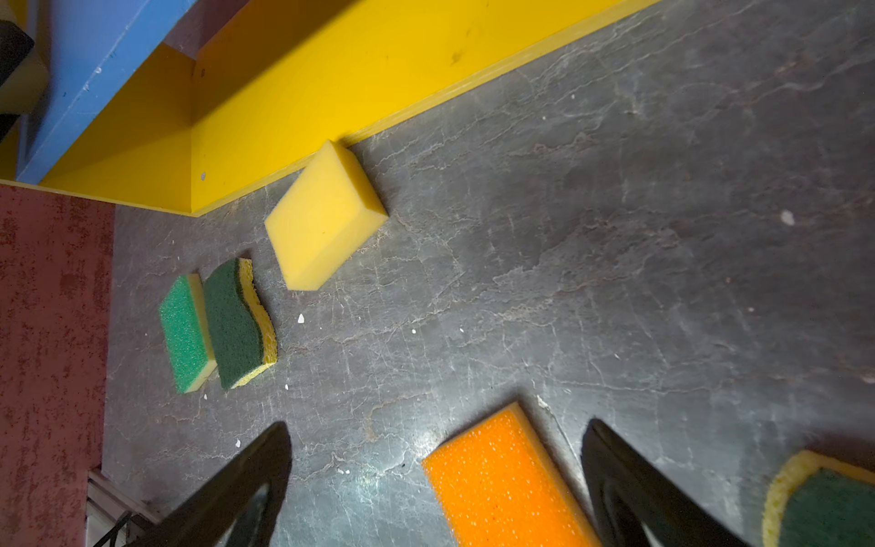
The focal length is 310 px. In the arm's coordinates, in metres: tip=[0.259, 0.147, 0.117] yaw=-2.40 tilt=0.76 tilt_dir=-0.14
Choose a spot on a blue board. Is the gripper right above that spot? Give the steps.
Blue board: pixel (98, 38)
Where the gripper would land: (525, 375)
Error right in the picture ≈ -0.187 m
Error up in the picture ≈ 0.172 m
Picture right, in the arm's axes = (cos(yaw), sin(yaw)) = (cos(-2.40), sin(-2.40)) = (-0.737, -0.675)
Picture up, in the arm's axes = (-sin(yaw), cos(yaw)) = (0.675, -0.737)
Move = error right × picture right + error up × picture up = -0.187 × (-0.737, -0.675) + 0.172 × (0.675, -0.737) = (0.254, -0.001) m
Target = tip + move = (0.259, 0.147) + (0.254, -0.001) = (0.513, 0.146) m
Length of the move = √(0.254² + (-0.001)²) = 0.254 m
Lined up (within 0.02 m)? 0.254 ≥ 0.02, so no
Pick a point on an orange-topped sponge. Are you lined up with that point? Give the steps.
Orange-topped sponge: pixel (506, 498)
Where the gripper would land: (525, 375)
Error right in the picture ≈ -0.007 m
Error up in the picture ≈ -0.058 m
Picture right, in the arm's axes = (cos(yaw), sin(yaw)) = (cos(-2.40), sin(-2.40)) = (-0.737, -0.675)
Picture up, in the arm's axes = (-sin(yaw), cos(yaw)) = (0.675, -0.737)
Move = error right × picture right + error up × picture up = -0.007 × (-0.737, -0.675) + (-0.058) × (0.675, -0.737) = (-0.034, 0.047) m
Target = tip + move = (0.259, 0.147) + (-0.034, 0.047) = (0.225, 0.194) m
Length of the move = √((-0.034)² + 0.047²) = 0.058 m
Lined up (within 0.02 m)? 0.058 ≥ 0.02, so no
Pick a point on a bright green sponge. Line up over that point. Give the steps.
Bright green sponge: pixel (183, 312)
Where the gripper would land: (525, 375)
Error right in the picture ≈ -0.388 m
Error up in the picture ≈ 0.027 m
Picture right, in the arm's axes = (cos(yaw), sin(yaw)) = (cos(-2.40), sin(-2.40)) = (-0.737, -0.675)
Picture up, in the arm's axes = (-sin(yaw), cos(yaw)) = (0.675, -0.737)
Move = error right × picture right + error up × picture up = -0.388 × (-0.737, -0.675) + 0.027 × (0.675, -0.737) = (0.304, 0.242) m
Target = tip + move = (0.259, 0.147) + (0.304, 0.242) = (0.563, 0.389) m
Length of the move = √(0.304² + 0.242²) = 0.389 m
Lined up to begin with (within 0.02 m)? 0.389 ≥ 0.02, so no
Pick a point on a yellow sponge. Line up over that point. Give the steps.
Yellow sponge: pixel (329, 211)
Where the gripper would land: (525, 375)
Error right in the picture ≈ -0.135 m
Error up in the picture ≈ 0.104 m
Picture right, in the arm's axes = (cos(yaw), sin(yaw)) = (cos(-2.40), sin(-2.40)) = (-0.737, -0.675)
Picture up, in the arm's axes = (-sin(yaw), cos(yaw)) = (0.675, -0.737)
Move = error right × picture right + error up × picture up = -0.135 × (-0.737, -0.675) + 0.104 × (0.675, -0.737) = (0.170, 0.014) m
Target = tip + move = (0.259, 0.147) + (0.170, 0.014) = (0.429, 0.161) m
Length of the move = √(0.170² + 0.014²) = 0.171 m
Lined up to begin with (within 0.02 m)? 0.171 ≥ 0.02, so no
